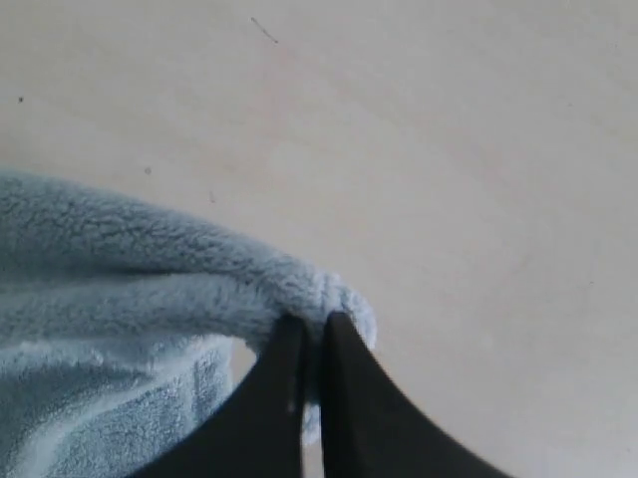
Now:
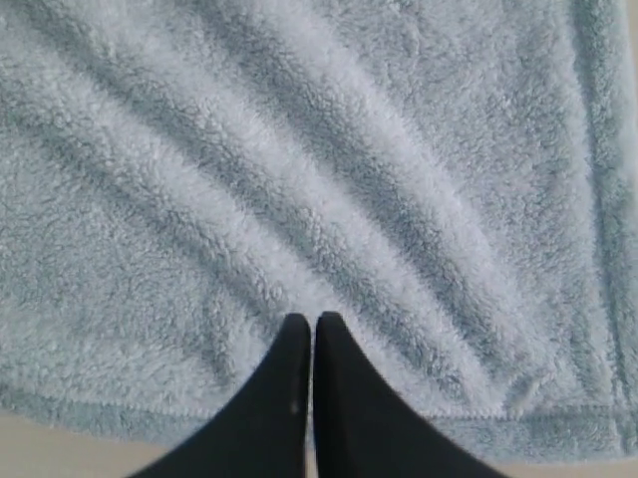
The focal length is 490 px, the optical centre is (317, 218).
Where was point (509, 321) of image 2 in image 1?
hidden
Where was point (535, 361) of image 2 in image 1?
hidden
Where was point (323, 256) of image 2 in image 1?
hidden
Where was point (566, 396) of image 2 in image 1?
out of view
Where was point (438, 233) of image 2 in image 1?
hidden
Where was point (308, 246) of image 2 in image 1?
hidden
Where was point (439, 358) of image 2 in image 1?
hidden
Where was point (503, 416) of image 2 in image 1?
out of view
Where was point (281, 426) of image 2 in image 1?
on the gripper
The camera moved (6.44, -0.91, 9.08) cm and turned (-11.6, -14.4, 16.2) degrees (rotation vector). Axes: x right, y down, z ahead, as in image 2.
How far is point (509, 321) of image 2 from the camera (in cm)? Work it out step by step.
Same point in image 1: hidden, so can't triangulate
Estimated depth ≈ 20.3 cm
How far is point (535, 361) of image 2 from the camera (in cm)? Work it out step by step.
Same point in image 1: hidden, so can't triangulate
Estimated depth ≈ 20.4 cm
